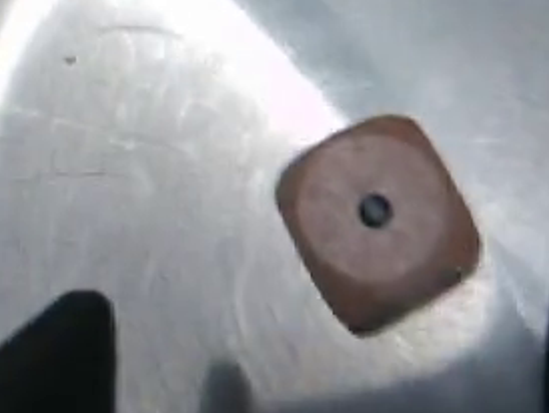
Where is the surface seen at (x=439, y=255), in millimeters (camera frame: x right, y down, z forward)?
(29, 8, 172)

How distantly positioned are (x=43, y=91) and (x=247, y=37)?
0.136 ft

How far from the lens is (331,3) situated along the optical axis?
0.641 feet

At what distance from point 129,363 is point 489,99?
8.4 cm

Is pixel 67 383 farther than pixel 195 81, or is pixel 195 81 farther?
pixel 195 81

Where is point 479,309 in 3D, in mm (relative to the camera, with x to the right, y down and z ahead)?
(37, 19, 181)

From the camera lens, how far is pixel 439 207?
6.79 inches

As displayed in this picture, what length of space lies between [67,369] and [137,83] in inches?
3.93

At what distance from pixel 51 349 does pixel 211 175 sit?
9.2 cm

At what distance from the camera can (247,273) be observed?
0.606 feet

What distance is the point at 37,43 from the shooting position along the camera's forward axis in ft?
0.639

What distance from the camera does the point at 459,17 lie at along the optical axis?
193mm

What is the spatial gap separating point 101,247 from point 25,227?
0.050 feet

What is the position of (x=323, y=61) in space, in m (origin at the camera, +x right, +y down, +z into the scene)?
(0.010, -0.028, 0.191)

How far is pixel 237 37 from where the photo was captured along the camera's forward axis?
19.4 cm

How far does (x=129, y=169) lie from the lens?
0.190 m

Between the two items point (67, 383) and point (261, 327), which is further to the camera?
point (261, 327)

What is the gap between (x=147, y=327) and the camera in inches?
7.22

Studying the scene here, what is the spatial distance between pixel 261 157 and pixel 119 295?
37mm

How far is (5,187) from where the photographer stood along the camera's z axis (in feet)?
0.623
